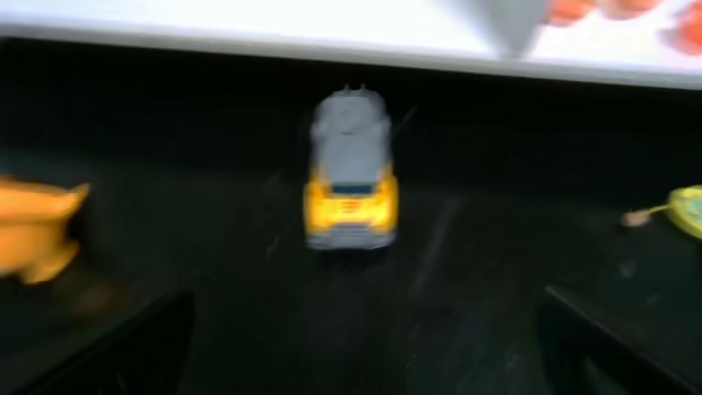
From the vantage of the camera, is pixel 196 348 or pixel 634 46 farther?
pixel 634 46

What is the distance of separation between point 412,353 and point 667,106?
412 millimetres

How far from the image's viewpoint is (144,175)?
0.306 m

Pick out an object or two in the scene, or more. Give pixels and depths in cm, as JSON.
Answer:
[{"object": "duck", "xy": [33, 230], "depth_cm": 22.6}, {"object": "truck", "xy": [351, 176], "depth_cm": 22.8}]

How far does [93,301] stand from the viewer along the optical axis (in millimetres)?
236

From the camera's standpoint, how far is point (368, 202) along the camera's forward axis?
9.28 inches

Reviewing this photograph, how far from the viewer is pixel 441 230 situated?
28.7 cm

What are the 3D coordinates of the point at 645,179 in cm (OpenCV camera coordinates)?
(28.6, -1.8, 33.4)

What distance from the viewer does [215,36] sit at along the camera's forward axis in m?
0.274

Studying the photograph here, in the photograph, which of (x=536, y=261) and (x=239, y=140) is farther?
(x=239, y=140)

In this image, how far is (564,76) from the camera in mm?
289

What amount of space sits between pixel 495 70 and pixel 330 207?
0.582ft

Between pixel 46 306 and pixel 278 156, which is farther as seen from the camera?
pixel 278 156

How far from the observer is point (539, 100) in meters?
0.396

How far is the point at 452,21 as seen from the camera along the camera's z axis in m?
0.302

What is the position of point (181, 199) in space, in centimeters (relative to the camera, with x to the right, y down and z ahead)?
(-13.4, 0.0, 29.1)

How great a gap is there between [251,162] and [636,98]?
0.435 m

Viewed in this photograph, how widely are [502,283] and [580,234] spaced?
0.299ft
